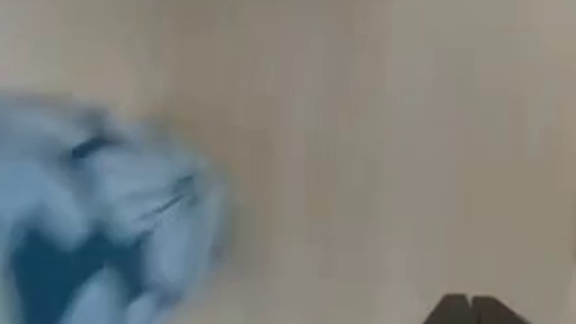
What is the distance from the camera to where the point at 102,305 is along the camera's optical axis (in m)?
0.146

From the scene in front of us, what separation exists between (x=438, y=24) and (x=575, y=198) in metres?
0.066

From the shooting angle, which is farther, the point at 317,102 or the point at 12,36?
the point at 12,36

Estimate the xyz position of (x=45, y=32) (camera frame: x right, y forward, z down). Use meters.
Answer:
(-0.079, 0.237, -0.042)

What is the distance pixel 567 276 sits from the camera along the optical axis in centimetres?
18.1

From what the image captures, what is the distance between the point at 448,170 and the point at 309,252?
53mm

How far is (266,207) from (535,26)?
0.334 ft

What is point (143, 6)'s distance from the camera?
223 mm

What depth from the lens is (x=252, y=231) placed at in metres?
0.216

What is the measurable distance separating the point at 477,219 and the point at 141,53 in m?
0.122

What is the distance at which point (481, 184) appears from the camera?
188 millimetres

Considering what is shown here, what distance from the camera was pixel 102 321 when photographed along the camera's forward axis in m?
0.146

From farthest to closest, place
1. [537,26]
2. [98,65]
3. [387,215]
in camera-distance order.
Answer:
[98,65], [387,215], [537,26]

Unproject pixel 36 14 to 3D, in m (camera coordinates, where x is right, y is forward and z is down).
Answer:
(-0.082, 0.238, -0.048)

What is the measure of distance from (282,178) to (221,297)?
4.8 cm

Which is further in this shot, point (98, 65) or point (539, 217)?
point (98, 65)

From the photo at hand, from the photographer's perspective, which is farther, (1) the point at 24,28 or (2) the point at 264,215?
(1) the point at 24,28

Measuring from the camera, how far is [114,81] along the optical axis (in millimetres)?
229

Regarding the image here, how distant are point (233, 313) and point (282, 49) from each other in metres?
0.090

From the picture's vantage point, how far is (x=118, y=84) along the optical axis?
0.750ft

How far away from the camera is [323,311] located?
0.688 ft

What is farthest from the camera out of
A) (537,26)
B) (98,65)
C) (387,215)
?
(98,65)

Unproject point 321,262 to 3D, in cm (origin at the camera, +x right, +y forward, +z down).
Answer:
(1.1, 20.8, 3.3)
